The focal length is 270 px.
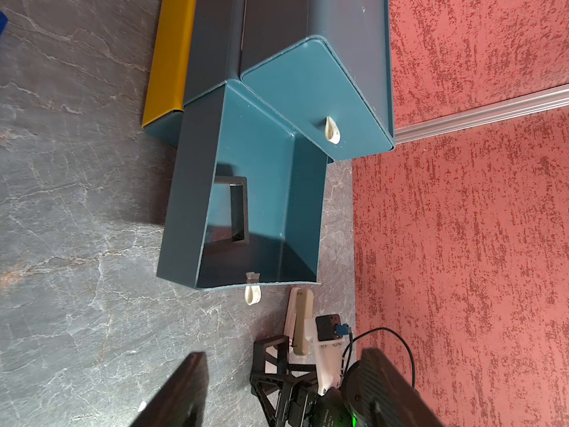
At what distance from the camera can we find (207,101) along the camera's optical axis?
0.23 meters

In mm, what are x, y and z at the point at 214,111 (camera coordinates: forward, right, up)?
(220, -57, 79)

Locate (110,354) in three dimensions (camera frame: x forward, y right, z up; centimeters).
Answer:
(25.8, -16.7, -12.7)

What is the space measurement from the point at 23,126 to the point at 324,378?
0.41 m

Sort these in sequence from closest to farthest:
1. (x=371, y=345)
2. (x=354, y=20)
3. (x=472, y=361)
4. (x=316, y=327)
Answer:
1. (x=354, y=20)
2. (x=316, y=327)
3. (x=472, y=361)
4. (x=371, y=345)

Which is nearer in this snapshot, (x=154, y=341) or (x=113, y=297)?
(x=113, y=297)

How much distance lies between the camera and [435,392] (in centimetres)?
68.7

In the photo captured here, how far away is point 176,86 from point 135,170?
3.81 inches

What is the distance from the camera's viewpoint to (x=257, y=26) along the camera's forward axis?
20.5 centimetres

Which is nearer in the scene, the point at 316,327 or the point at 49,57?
the point at 49,57

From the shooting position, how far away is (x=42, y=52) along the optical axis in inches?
9.15

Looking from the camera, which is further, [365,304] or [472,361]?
[365,304]

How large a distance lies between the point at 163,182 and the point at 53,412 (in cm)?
21.5

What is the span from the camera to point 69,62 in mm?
248

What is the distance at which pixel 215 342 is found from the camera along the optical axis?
36.0 cm

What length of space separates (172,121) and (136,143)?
5.6 cm

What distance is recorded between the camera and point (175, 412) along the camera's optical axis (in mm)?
68

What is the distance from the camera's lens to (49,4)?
0.784 feet

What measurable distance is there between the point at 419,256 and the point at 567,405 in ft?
1.26

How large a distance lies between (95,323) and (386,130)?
336mm

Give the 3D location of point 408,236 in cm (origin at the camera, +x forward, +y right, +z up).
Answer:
(77.1, 35.7, -6.0)

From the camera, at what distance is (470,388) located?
2.129 feet

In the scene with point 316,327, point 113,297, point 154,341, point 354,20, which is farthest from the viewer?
point 316,327
